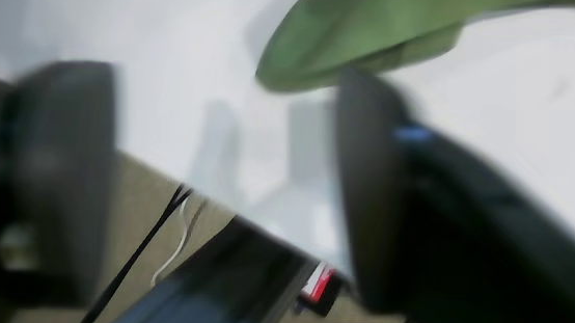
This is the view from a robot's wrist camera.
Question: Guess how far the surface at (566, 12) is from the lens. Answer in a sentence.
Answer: The camera is 7.1 inches from the surface at (566, 12).

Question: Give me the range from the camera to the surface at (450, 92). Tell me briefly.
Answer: Around 7.6 inches.

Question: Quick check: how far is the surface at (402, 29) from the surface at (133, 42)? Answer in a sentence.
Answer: My estimate is 3.9 inches.

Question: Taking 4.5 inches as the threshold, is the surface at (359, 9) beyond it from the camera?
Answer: yes

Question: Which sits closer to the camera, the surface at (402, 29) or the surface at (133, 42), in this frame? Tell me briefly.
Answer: The surface at (402, 29).

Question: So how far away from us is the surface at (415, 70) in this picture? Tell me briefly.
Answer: 7.6 inches, roughly.

